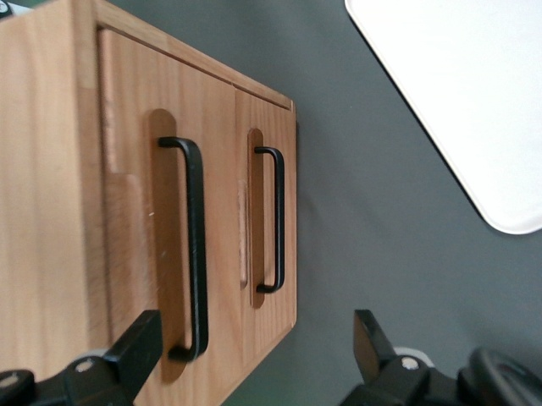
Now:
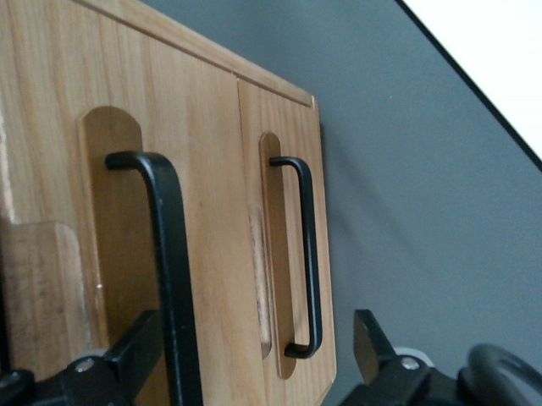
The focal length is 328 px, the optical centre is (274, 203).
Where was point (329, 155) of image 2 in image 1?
[302, 148]
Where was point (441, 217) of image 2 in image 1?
[380, 201]
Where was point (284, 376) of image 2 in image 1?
[254, 307]
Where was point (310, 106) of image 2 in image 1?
[289, 108]
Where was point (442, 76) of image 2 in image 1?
[388, 95]
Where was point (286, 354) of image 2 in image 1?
[257, 291]
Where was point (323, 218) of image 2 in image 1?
[293, 197]
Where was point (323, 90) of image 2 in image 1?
[300, 96]
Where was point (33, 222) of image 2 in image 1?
[120, 173]
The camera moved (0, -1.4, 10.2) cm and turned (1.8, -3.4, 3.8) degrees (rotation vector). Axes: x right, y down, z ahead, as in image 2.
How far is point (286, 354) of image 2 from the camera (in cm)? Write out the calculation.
Match in image 1: (257, 291)
Lens distortion: small
With the camera's turn undone = (257, 291) rotated by (-1.8, 3.4, -3.8) degrees = (283, 302)
Parallax in y = 302 - 354 = -52 px
Pixels from centre = 302 - 203 = 99 px
Depth = (focal length * move down - pixels from centre * move ahead) / parallax = (328 * (-1.4) - 99 * 10.2) / (-52) = (-459.2 - 1009.8) / (-52) = -1469 / (-52) = 28.2 cm
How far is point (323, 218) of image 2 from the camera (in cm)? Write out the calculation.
Match in image 1: (293, 197)
Lens distortion: small
With the camera's turn undone = (293, 197) rotated by (-1.8, 3.4, -3.8) degrees = (313, 205)
Parallax in y = 205 - 218 = -13 px
Pixels from centre = 205 - 203 = 2 px
Depth = (focal length * move down - pixels from centre * move ahead) / parallax = (328 * (-1.4) - 2 * 10.2) / (-13) = (-459.2 - 20.4) / (-13) = -479.6 / (-13) = 36.9 cm
